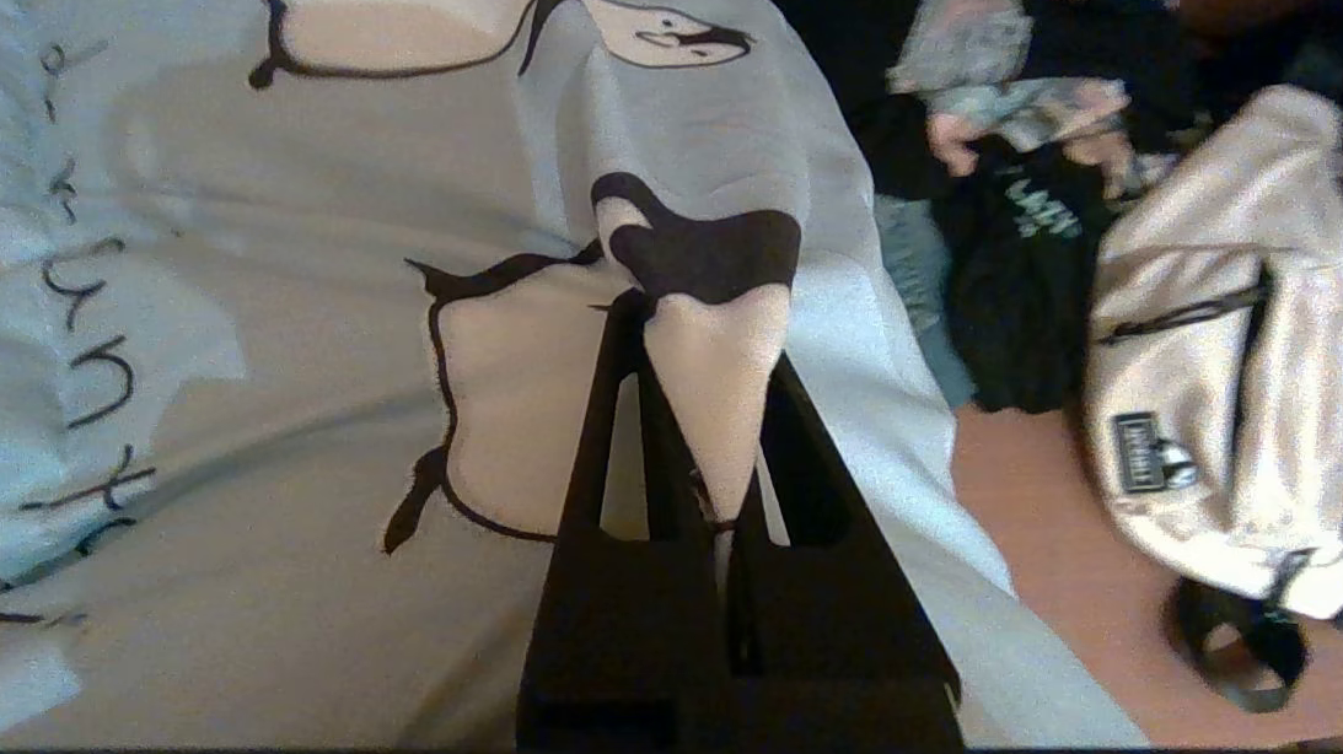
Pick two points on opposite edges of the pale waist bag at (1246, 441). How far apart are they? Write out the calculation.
Physical size ≈ 36.1 cm
Endpoints: (1231, 123), (1260, 709)
Size in pixels = √((1260 − 1231)² + (709 − 123)²) = 587 px
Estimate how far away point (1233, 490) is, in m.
0.439
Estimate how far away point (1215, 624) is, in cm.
48.8
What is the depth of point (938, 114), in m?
0.434
